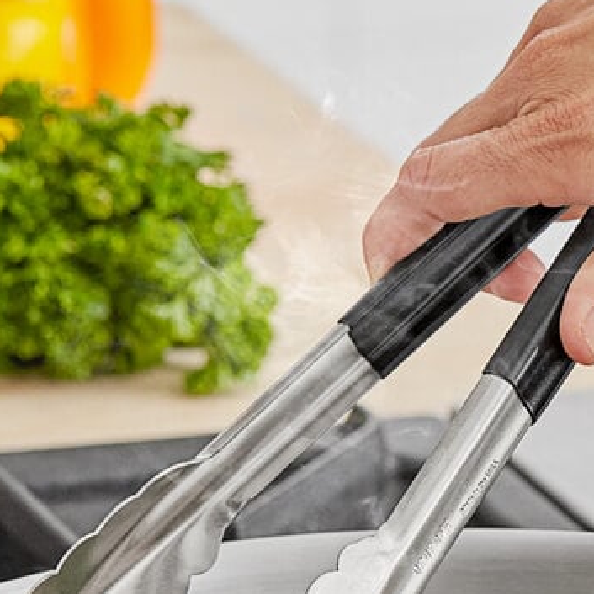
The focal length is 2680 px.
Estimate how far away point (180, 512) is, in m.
0.785
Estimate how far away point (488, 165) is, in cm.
79.7
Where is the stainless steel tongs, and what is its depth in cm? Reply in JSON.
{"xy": [251, 458], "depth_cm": 78.9}
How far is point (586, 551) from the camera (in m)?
0.902
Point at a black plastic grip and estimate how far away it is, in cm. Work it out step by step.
Position in the image: (438, 283)
Opposite edges: (355, 345), (540, 206)
Size in the image = sqrt((540 - 355)**2 + (345 - 206)**2) = 231 px
Actual size ~ 7.0 cm
Distance = focal length * actual size / size in the image = 2680 * 7.0 / 231 = 81.2 cm
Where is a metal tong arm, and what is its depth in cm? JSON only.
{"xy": [391, 559], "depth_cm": 71.2}
